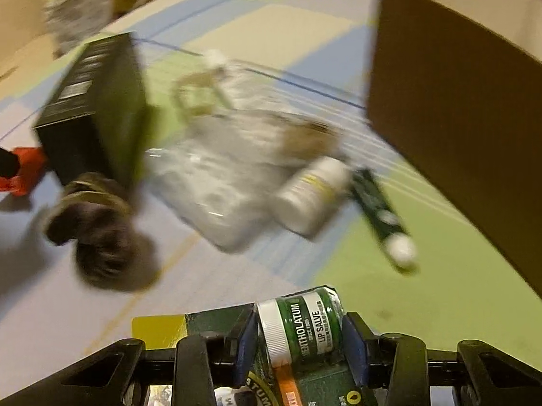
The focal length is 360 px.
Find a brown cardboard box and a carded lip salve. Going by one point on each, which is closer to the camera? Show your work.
Brown cardboard box: pixel (508, 96), depth ≈ 14.9 cm
Carded lip salve: pixel (301, 325), depth ≈ 12.8 cm
Depths: 12.8 < 14.9
Closer: carded lip salve
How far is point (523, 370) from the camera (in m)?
0.069
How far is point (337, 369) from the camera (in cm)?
13.1
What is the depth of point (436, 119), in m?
0.205
